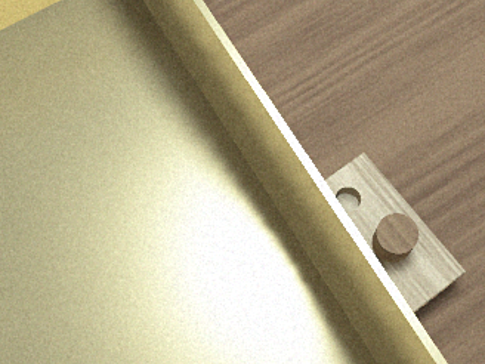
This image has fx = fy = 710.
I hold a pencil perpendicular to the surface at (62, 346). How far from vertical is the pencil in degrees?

0 deg

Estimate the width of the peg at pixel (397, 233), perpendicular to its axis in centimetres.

1.8 centimeters

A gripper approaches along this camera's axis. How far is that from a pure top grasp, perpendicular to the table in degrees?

21 deg

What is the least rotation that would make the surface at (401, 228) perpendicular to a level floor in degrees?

90 deg

